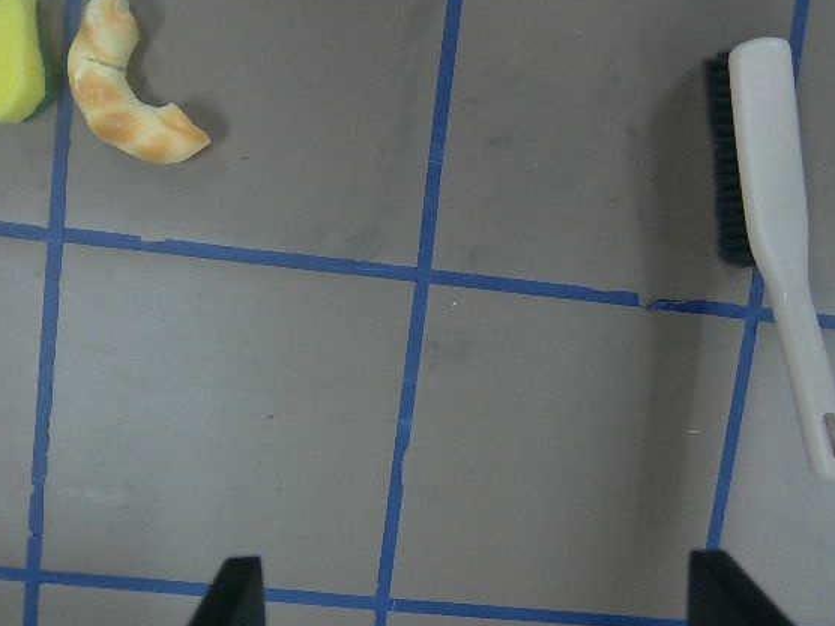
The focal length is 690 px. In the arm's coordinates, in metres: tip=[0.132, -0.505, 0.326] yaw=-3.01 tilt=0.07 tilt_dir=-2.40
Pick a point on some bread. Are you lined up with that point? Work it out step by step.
Bread: at (125, 93)
Where the gripper would land: (411, 376)
Error right in the picture ≈ -0.179 m
Error up in the picture ≈ 0.188 m
Picture right, in the arm's axes = (cos(yaw), sin(yaw)) = (cos(-3.01), sin(-3.01)) = (-0.991, -0.131)
Picture up, in the arm's axes = (-sin(yaw), cos(yaw)) = (0.131, -0.991)
Move = error right × picture right + error up × picture up = -0.179 × (-0.991, -0.131) + 0.188 × (0.131, -0.991) = (0.202, -0.163) m
Target = tip + move = (0.132, -0.505) + (0.202, -0.163) = (0.334, -0.668) m
Length of the move = √(0.202² + (-0.163)²) = 0.260 m
Lined up (within 0.02 m)? 0.260 ≥ 0.02, so no
